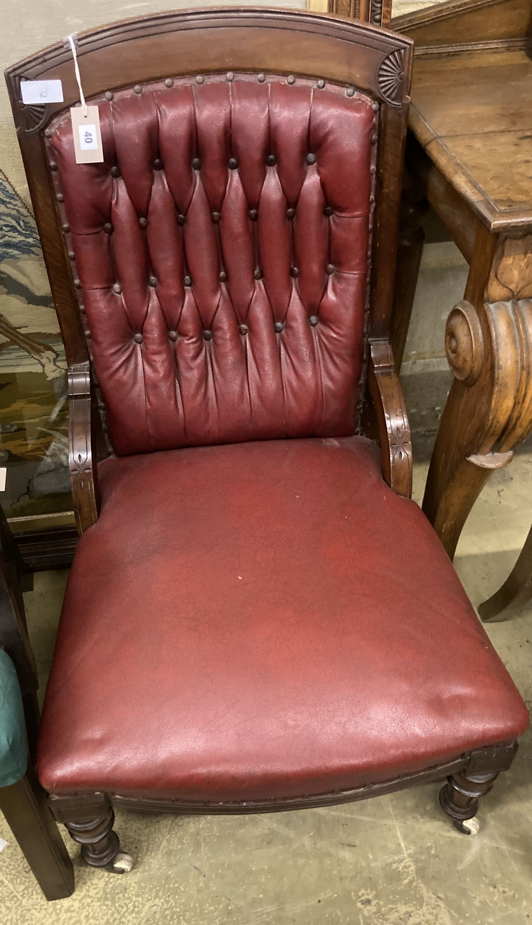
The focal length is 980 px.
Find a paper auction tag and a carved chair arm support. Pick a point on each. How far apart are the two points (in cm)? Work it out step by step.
Paper auction tag: pixel (87, 135), depth ~ 120.3 cm
Carved chair arm support: pixel (81, 447), depth ~ 131.6 cm
Difference across the image ~ 38.2 cm
Depth difference = 131.6 - 120.3 = 11.3 cm
Distance = sqrt(difference across the image**2 + depth difference**2) = sqrt(38.2**2 + 11.3**2) = 39.8 cm
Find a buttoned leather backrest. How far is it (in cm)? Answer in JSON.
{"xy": [223, 257], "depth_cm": 132.3}
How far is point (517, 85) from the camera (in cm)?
139.0
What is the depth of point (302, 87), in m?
1.233
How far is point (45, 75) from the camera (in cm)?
118.9
